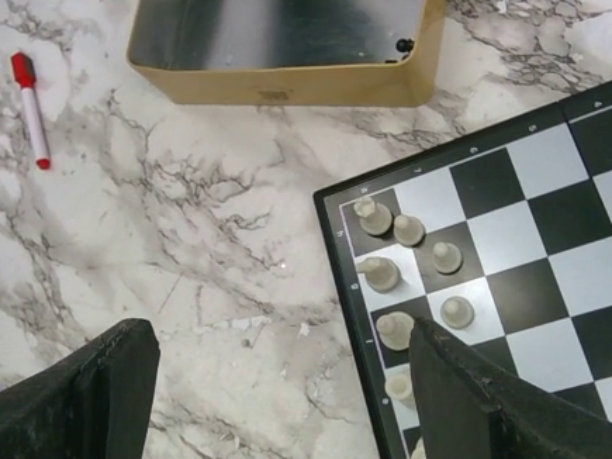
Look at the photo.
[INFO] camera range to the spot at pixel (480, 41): 36 cm
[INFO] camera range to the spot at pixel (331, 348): 35 cm
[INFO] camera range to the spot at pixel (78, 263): 43 cm
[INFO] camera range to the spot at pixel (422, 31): 34 cm
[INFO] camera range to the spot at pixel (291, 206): 38 cm
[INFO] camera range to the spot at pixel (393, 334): 31 cm
